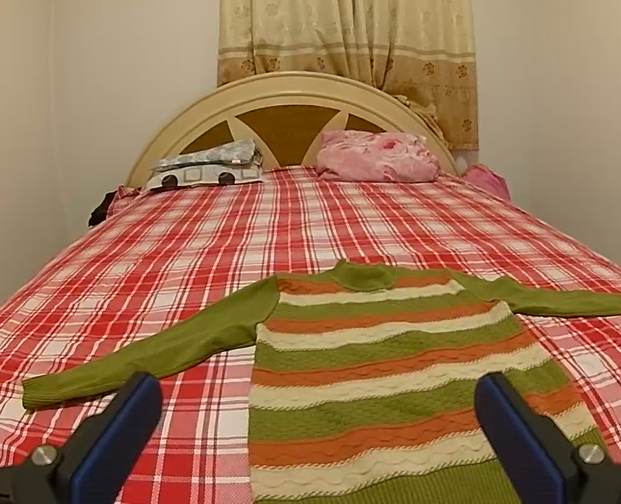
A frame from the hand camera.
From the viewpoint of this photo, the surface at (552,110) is 1.8 meters away.
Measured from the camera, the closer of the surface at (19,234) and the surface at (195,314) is the surface at (195,314).
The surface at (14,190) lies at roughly 1.5 meters from the camera.
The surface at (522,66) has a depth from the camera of 1.9 meters.
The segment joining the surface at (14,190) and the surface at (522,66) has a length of 3.0 meters.
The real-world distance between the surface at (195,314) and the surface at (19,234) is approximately 1.7 meters.
